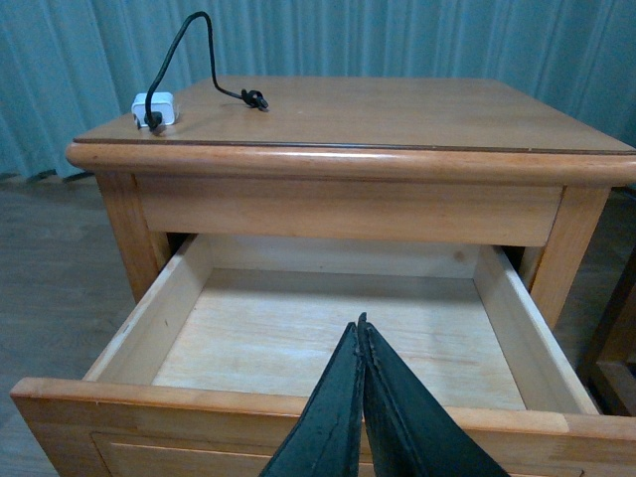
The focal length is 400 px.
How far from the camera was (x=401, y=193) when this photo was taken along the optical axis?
34.2 centimetres

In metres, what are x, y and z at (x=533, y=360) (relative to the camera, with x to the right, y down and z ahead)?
(0.182, 0.099, 0.333)

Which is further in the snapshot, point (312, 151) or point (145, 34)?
point (145, 34)

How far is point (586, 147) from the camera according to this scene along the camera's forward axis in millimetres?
321

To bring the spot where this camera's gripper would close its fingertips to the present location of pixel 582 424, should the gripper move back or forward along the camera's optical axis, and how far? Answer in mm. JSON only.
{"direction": "forward", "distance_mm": 112}

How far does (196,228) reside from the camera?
379 mm

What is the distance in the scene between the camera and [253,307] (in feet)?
1.488

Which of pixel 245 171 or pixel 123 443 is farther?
pixel 245 171

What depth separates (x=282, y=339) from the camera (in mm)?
413

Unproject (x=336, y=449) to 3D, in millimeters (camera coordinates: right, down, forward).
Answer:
(3, 32, 60)

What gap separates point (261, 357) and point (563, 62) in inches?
48.58

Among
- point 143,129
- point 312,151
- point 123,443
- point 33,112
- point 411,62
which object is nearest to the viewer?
point 123,443

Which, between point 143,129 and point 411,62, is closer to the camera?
point 143,129

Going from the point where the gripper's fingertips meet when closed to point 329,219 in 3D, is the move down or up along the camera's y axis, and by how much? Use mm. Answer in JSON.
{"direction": "up", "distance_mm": 44}

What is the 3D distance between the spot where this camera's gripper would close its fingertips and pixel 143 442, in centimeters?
21.3

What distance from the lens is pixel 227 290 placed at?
1.571ft

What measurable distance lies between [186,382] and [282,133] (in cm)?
24.3

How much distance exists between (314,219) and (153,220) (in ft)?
0.511

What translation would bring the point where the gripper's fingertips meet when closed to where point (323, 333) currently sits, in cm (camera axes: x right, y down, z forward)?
(-0.3, 7.3, 32.0)

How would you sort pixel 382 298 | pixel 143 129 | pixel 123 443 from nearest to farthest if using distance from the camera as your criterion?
pixel 123 443 < pixel 143 129 < pixel 382 298

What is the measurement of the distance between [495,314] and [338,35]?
98.4 centimetres

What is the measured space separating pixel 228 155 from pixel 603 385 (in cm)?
73.9

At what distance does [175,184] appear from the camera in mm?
355

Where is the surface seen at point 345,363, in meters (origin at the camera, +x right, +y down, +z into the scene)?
(0.006, 0.025, 0.082)

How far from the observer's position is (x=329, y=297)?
1.541 feet

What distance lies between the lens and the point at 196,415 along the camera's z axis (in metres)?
0.226

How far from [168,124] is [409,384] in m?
0.372
